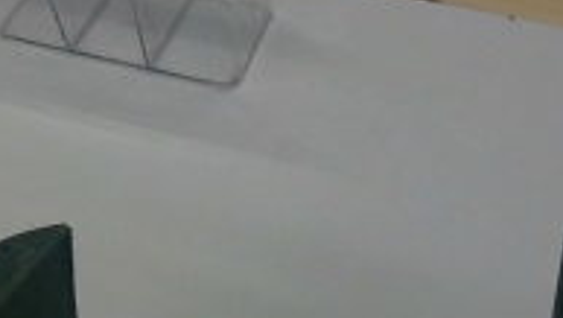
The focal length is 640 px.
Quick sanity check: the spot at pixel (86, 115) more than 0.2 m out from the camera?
yes
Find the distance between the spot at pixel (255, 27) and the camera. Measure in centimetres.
29.8
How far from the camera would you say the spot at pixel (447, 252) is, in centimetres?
24.2
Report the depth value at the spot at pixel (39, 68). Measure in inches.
11.9
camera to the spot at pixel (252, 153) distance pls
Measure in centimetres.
27.1
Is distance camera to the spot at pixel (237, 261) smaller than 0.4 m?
yes
